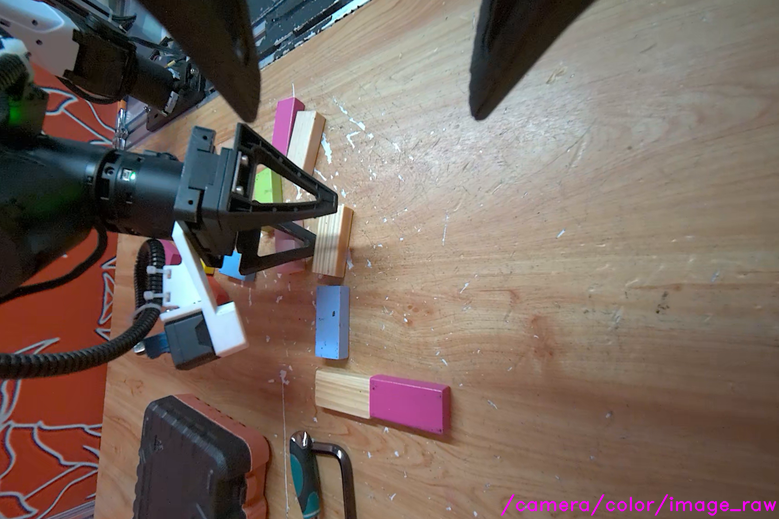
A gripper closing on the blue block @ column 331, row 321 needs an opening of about 3 cm.
